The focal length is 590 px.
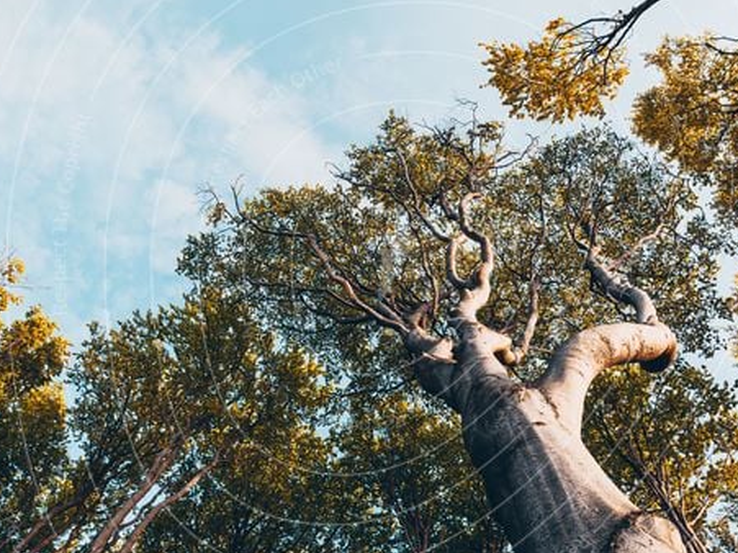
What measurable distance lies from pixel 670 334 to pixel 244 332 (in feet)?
28.0

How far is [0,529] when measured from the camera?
1233cm

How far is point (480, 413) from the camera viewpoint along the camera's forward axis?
355 centimetres

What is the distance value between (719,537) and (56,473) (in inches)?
542

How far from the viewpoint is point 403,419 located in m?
12.2

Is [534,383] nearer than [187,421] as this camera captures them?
Yes

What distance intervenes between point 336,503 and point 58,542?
5.76 meters

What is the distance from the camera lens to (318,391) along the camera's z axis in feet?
38.9

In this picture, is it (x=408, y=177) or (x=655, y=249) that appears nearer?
(x=408, y=177)

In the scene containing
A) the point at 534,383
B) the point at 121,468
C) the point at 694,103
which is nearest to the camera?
the point at 534,383

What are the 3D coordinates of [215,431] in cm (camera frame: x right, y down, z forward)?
(-304, 309, 1167)

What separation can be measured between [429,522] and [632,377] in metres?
5.08

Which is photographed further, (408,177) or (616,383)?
(616,383)

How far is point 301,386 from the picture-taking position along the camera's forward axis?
38.6 ft

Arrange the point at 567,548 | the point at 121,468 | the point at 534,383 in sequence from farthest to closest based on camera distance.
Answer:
1. the point at 121,468
2. the point at 534,383
3. the point at 567,548

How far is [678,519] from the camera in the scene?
317 inches

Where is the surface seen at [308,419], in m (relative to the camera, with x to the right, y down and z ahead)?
(-1.23, 2.96, 11.98)

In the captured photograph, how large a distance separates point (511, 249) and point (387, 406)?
4.27 metres

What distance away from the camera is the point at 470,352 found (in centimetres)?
447

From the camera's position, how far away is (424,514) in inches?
468

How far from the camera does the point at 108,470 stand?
466 inches

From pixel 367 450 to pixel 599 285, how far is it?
7266 millimetres

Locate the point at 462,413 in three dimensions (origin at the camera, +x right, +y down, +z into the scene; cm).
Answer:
(63, 92, 385)
